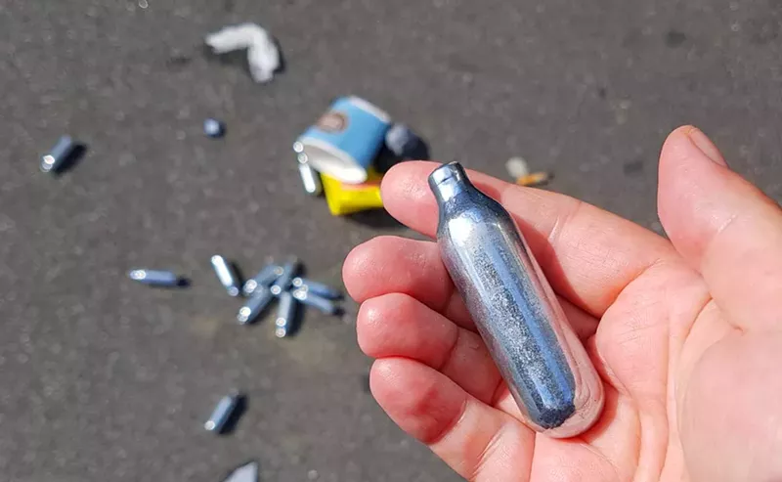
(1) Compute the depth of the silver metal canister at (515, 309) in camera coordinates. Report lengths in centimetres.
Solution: 25.3 cm
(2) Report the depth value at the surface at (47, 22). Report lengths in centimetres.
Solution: 37.6 cm
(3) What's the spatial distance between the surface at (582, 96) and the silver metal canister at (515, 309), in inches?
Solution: 4.9 in
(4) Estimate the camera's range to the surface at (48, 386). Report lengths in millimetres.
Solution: 336 mm
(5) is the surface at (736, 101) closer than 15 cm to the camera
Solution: no
